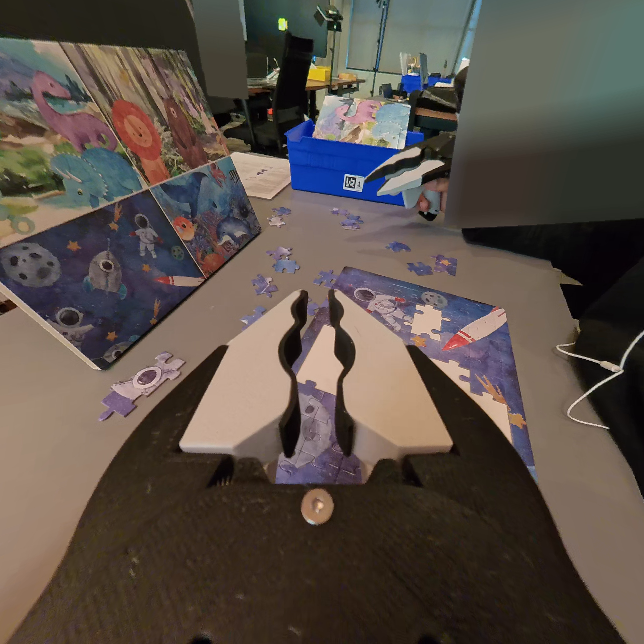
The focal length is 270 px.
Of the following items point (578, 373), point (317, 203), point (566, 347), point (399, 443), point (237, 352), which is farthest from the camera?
point (317, 203)

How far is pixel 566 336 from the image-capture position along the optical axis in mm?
320

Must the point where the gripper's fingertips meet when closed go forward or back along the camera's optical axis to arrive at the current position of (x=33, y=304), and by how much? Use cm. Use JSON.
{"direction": "forward", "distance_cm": 4.5}

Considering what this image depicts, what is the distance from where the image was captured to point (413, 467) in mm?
61

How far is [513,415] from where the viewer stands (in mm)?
239

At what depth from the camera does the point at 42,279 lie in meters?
0.202

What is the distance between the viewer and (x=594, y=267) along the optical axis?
0.414 metres

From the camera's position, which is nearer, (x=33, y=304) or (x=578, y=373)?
(x=33, y=304)

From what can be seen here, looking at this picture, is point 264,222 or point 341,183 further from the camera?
point 341,183

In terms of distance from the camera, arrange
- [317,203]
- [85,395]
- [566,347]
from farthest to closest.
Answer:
[317,203], [566,347], [85,395]

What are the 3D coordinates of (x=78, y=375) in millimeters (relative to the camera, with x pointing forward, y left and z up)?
(236, 212, -47)

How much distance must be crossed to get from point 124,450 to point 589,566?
0.266m

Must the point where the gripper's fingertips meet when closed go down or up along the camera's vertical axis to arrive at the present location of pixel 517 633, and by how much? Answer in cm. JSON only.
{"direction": "down", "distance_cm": 5.7}

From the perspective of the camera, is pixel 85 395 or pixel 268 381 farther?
pixel 85 395

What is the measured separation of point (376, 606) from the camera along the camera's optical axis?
0.129ft

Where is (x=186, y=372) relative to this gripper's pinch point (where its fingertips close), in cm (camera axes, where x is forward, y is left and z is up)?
(9.4, 12.3, -6.1)

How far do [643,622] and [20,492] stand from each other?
0.380 m

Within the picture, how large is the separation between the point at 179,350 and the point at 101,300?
7.6 cm

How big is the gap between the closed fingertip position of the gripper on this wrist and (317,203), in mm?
464

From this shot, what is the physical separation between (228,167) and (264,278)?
17.0cm

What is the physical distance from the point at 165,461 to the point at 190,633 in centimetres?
3.2

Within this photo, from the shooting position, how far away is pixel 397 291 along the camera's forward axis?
0.357m

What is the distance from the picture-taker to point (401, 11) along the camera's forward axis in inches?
176.09

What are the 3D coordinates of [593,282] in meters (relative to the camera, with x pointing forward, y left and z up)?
(0.422, -0.424, 0.061)

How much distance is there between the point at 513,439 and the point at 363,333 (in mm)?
208

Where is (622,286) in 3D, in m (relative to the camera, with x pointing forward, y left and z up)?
(0.287, -0.319, 0.038)

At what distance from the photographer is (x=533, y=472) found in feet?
0.672
